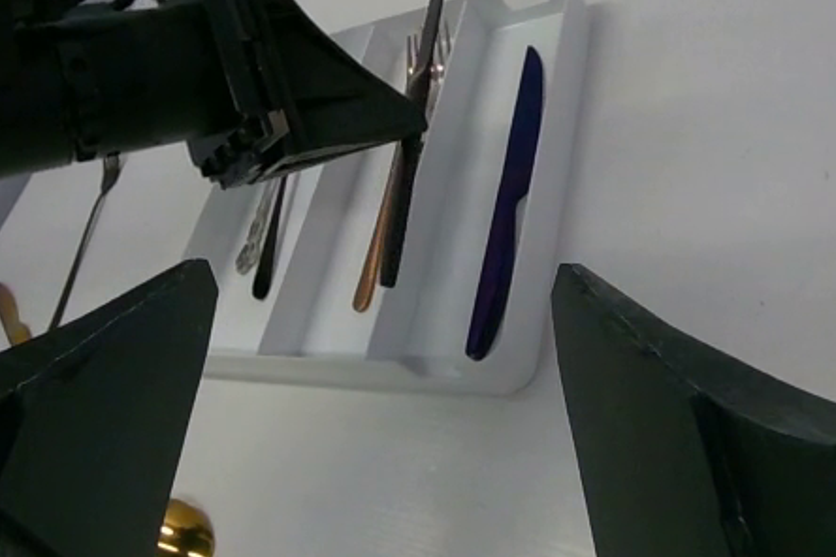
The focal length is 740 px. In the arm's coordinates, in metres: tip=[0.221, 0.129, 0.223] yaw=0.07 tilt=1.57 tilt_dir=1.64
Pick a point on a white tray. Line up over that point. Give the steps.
White tray: at (292, 337)
Spot straight below the gripper: (694, 532)
Error right in the image ~ -0.205 m
Error up in the image ~ 0.139 m
Image right, in the arm's axes = (cos(yaw), sin(yaw)) = (cos(0.07), sin(0.07)) = (0.998, 0.070)
Image up, in the arm's axes = (-sin(yaw), cos(yaw)) = (-0.070, 0.998)
Move = error right * image right + error up * image up = -0.205 * (0.998, 0.070) + 0.139 * (-0.070, 0.998) = (-0.214, 0.124) m
New position = tip + move = (0.221, 0.129) + (-0.214, 0.124) = (0.007, 0.253) m
Distance to move = sqrt((-0.214)**2 + 0.124**2) = 0.247 m
Lined up before the move (within 0.02 m)? 0.247 >= 0.02, so no
